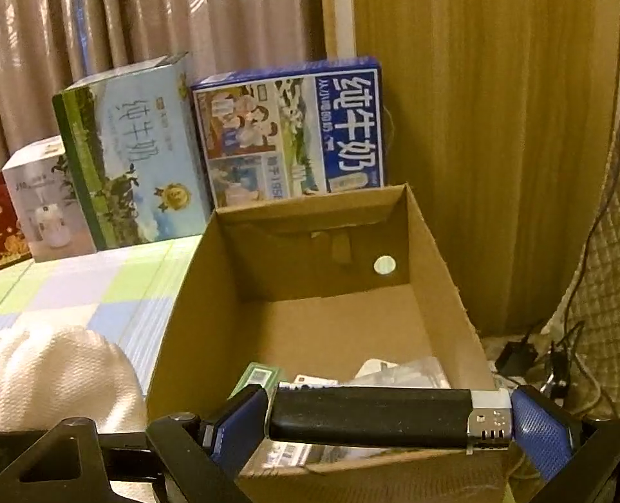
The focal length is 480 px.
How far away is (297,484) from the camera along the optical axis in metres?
0.229

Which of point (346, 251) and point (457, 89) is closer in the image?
point (346, 251)

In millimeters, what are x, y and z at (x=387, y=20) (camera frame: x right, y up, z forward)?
(113, 374, 709)

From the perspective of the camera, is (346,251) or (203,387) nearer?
(203,387)

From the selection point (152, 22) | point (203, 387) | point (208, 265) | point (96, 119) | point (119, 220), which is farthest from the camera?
point (152, 22)

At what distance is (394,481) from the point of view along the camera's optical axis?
0.229 m

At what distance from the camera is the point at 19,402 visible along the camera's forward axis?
15.0 cm

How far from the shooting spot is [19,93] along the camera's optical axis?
1.473 meters

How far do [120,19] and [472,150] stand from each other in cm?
125.1

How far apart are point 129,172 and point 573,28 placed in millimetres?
788

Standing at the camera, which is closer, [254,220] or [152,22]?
[254,220]

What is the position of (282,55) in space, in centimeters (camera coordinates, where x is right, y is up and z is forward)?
(-10.9, 64.9, 151.3)

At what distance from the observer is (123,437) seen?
0.088m

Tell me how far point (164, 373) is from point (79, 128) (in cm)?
49.5

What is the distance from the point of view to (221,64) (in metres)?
1.487

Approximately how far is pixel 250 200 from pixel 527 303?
2.171 ft

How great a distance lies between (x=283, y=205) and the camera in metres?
0.513

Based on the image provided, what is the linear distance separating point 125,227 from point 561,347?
0.790 metres

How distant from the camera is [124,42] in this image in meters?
1.442

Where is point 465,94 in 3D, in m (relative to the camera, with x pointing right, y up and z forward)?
(0.261, 0.276, 0.771)

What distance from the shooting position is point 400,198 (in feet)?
1.661

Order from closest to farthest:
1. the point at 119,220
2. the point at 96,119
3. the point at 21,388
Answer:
the point at 21,388, the point at 96,119, the point at 119,220

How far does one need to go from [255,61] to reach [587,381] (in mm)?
1369
